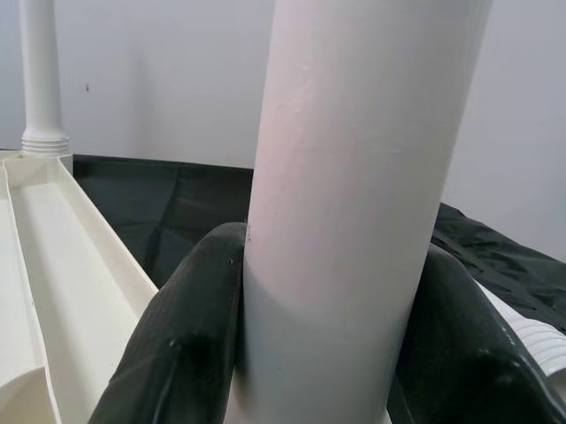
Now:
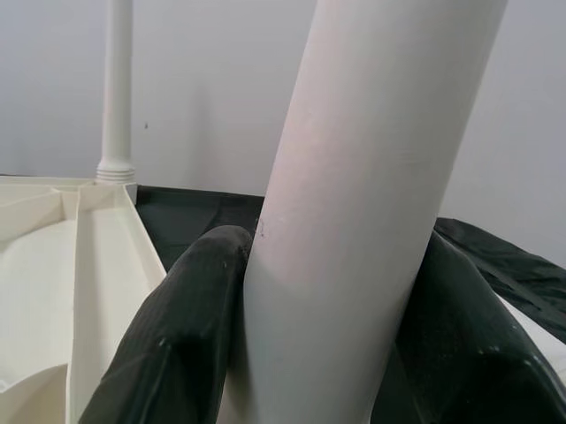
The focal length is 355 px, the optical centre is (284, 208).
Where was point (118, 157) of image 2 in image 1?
[48, 126]
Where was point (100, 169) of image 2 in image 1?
[25, 139]
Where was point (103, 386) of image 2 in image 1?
on the gripper
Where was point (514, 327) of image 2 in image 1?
on the gripper
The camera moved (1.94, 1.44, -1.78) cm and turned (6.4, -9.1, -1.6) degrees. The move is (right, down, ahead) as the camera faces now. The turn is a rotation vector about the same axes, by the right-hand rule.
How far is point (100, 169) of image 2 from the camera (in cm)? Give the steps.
Match in image 1: (25, 139)
Lens distortion: small
Corrected for the turn = (25, 139) rotated by (-6.4, 9.1, 1.6) degrees = (107, 178)
Shift in y = 178 - 169 = 9 px, too small to triangulate
Estimated depth: about 49.5 cm
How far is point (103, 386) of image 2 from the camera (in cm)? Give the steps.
Match in image 1: it moves with the camera, so can't triangulate
Estimated depth: about 5.6 cm
